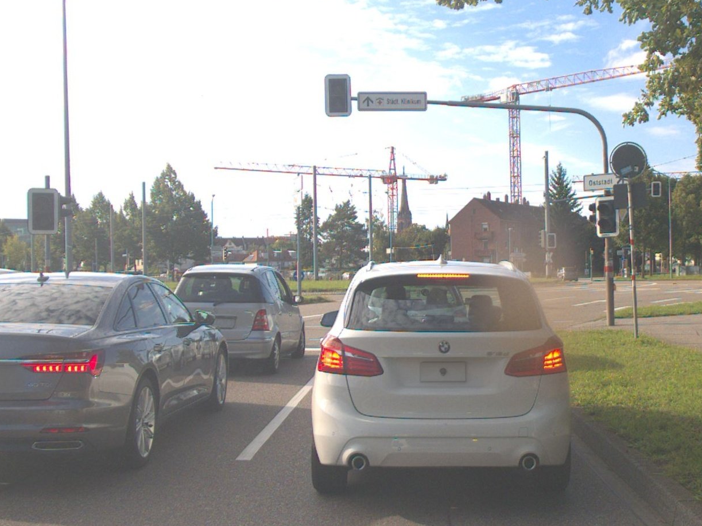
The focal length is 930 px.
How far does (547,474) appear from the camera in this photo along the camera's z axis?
5.92 metres

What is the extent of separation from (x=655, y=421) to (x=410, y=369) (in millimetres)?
3187

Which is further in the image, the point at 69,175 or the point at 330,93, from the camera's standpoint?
the point at 69,175

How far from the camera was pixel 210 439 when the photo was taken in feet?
28.3

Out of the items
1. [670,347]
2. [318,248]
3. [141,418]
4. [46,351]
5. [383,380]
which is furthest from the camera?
[318,248]

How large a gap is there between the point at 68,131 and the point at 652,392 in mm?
21522

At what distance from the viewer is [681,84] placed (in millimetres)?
9284

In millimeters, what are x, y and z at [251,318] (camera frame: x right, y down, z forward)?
(-1416, 757, 13450)

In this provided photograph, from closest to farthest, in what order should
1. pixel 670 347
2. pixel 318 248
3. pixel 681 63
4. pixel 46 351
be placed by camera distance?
pixel 46 351 < pixel 681 63 < pixel 670 347 < pixel 318 248

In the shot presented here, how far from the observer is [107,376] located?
261 inches

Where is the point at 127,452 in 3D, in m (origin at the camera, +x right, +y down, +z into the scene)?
(-1.65, 1.34, 7.04)

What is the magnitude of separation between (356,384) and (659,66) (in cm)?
600

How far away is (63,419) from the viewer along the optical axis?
6536mm

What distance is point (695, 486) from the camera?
5.73 metres

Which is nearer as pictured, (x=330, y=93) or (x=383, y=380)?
(x=383, y=380)

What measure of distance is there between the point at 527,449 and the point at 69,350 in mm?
3168

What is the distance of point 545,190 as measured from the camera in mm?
63820

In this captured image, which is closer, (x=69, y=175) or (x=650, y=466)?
(x=650, y=466)

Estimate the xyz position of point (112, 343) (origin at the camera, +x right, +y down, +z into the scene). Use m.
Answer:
(-1.74, 0.56, 6.95)

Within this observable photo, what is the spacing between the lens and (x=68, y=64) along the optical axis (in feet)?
90.0

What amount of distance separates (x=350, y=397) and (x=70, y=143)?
2354 centimetres

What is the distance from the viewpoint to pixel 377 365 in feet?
19.1

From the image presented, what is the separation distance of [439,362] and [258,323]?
780cm
